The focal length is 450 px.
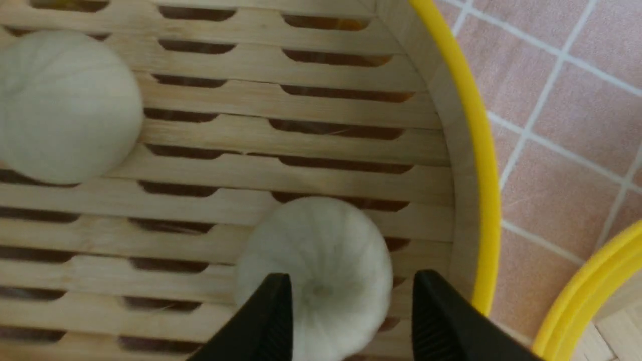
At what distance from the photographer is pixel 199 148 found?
17.1 cm

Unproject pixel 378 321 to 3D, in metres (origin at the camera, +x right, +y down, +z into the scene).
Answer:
(0.015, 0.041, 0.139)

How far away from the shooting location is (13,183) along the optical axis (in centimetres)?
17.0

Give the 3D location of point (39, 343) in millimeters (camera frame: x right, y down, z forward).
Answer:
(-104, 55, 164)

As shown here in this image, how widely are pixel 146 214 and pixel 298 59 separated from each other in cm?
8.1

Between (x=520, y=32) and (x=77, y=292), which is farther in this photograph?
(x=520, y=32)

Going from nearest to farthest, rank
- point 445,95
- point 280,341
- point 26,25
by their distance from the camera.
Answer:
point 280,341 → point 445,95 → point 26,25

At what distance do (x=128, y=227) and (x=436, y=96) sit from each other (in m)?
0.122

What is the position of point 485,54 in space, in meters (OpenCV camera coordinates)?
(0.069, -0.060, 0.204)

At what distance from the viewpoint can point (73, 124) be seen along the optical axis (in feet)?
0.451

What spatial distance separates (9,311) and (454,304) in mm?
159

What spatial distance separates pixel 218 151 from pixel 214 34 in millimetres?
45

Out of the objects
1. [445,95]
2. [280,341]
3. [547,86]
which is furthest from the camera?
[547,86]

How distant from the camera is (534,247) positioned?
195 mm

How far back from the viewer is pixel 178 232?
168 mm

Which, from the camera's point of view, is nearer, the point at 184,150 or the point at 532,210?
the point at 184,150

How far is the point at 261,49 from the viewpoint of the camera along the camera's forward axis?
0.568 feet

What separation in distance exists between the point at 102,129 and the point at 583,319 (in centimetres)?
18.5

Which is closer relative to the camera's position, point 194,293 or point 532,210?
point 194,293

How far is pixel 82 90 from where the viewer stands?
13.7 cm

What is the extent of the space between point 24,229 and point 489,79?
0.199 m

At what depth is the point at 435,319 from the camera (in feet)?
0.313

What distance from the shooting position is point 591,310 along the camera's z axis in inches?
6.87
